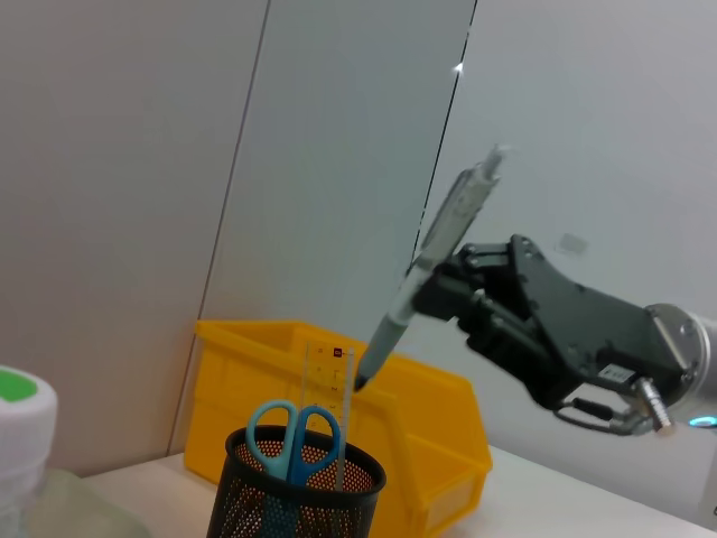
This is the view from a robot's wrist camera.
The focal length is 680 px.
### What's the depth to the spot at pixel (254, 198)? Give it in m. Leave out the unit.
0.594

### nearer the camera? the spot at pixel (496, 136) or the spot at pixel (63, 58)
spot at pixel (63, 58)

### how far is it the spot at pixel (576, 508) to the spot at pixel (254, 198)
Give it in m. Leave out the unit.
0.440

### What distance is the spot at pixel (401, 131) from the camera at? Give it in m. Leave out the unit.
0.798

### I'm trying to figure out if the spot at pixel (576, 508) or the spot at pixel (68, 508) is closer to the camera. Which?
spot at pixel (68, 508)

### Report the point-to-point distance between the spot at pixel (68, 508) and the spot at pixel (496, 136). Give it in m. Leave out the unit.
0.684

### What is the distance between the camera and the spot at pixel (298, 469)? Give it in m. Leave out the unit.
0.362

